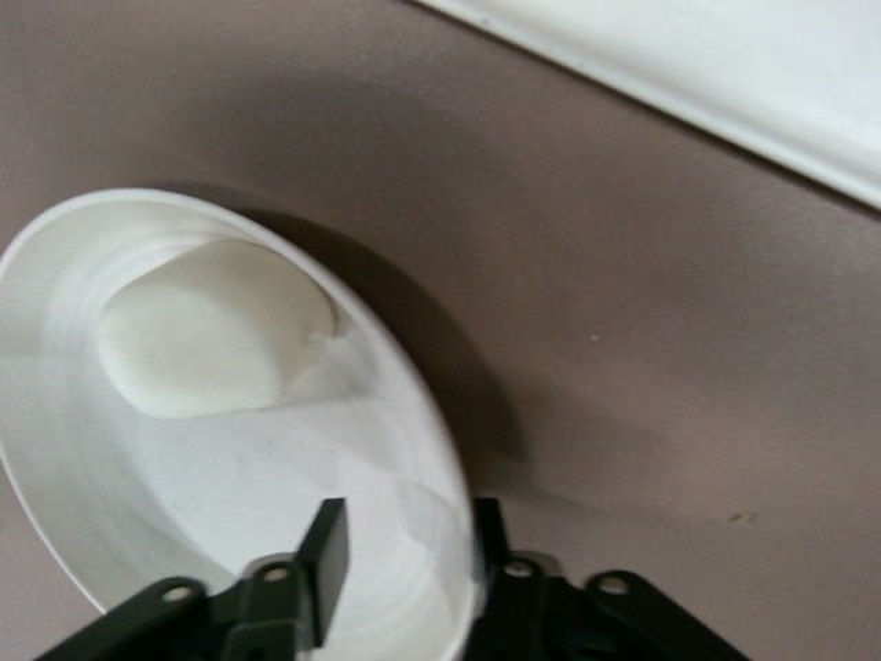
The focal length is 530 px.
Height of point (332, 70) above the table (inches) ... 0
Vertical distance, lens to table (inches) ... 6
